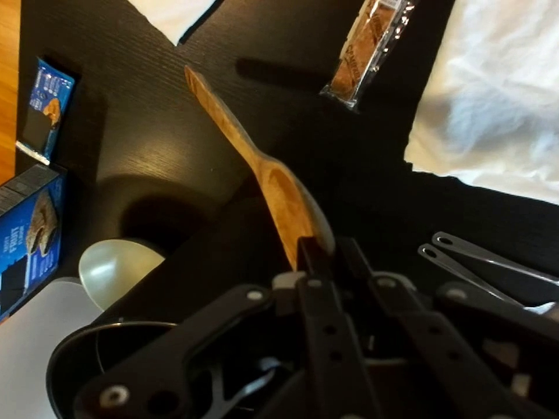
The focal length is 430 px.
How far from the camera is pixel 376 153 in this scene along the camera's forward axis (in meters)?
0.48

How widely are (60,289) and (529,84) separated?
0.68 meters

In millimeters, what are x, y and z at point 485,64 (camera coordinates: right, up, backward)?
(189, 133, -409)

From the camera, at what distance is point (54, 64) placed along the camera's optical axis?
0.51 m

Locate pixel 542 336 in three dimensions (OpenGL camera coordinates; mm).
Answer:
(62, -30, -105)

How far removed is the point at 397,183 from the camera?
495mm

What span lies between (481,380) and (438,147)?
1.260ft

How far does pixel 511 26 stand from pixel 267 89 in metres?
0.23

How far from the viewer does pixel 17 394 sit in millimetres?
514

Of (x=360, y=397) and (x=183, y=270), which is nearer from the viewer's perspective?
(x=360, y=397)

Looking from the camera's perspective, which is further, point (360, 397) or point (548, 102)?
point (548, 102)

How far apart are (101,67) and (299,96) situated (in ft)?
0.78

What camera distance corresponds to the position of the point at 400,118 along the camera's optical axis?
1.506ft

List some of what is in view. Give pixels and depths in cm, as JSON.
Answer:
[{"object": "blue box", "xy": [14, 256], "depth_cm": 53.0}, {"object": "wooden spoon", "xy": [280, 192], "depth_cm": 19.1}]

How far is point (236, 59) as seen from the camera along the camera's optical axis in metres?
0.46

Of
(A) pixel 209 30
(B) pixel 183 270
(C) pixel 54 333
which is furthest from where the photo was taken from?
(C) pixel 54 333

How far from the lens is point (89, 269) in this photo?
0.59 m

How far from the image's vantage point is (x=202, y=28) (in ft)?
1.49
